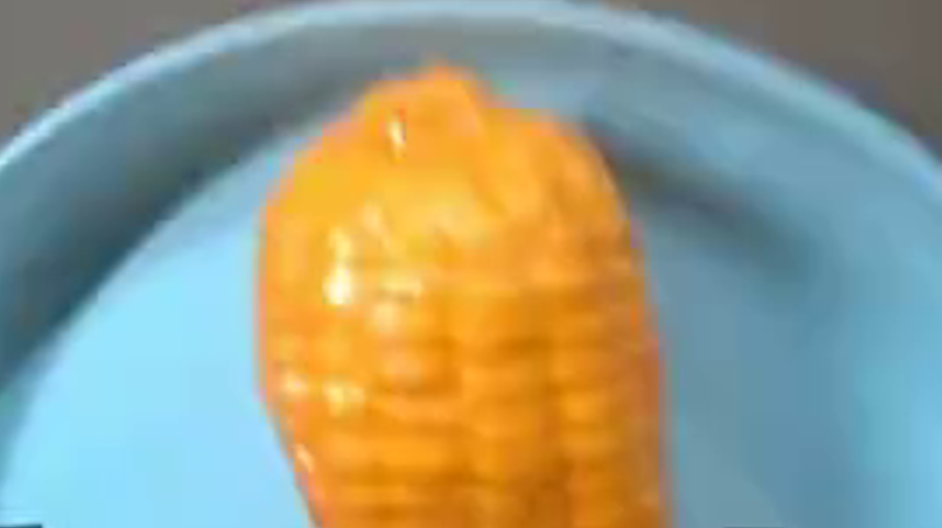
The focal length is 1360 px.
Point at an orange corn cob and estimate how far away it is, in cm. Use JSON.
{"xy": [456, 340], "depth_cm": 13.3}
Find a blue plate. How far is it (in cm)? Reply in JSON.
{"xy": [894, 386], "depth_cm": 16.9}
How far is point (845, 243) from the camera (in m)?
0.165
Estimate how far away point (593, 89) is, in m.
0.166
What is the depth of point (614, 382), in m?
0.139
